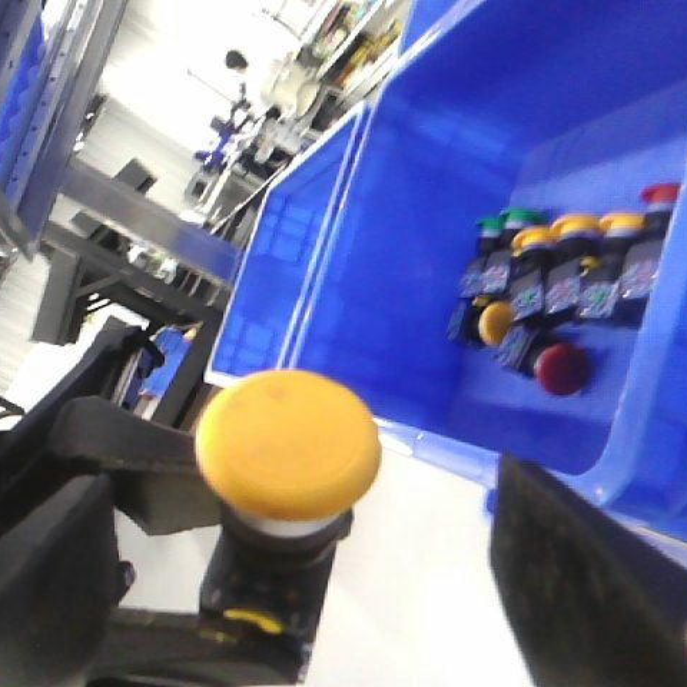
The width across the yellow button located at 288,440 works out to 3.7cm.
Checking the big blue crate located at 558,106 against the yellow button located at 288,440, the farther from the camera turns out to be the big blue crate.
